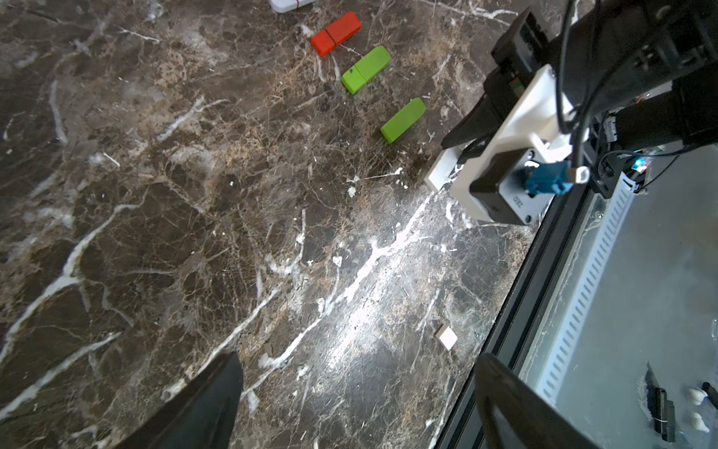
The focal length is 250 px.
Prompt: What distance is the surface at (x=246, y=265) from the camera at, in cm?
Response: I'd estimate 21 centimeters.

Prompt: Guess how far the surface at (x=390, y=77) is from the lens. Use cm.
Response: I'd estimate 27 centimeters.

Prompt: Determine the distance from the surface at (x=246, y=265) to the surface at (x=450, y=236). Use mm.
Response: Close to 208 millimeters.

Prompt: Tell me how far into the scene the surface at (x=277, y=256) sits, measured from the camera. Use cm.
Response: 22 centimeters, roughly.

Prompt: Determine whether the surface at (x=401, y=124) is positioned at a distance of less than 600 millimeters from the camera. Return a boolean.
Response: True

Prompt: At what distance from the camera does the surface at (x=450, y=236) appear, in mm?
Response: 279 millimeters, roughly.

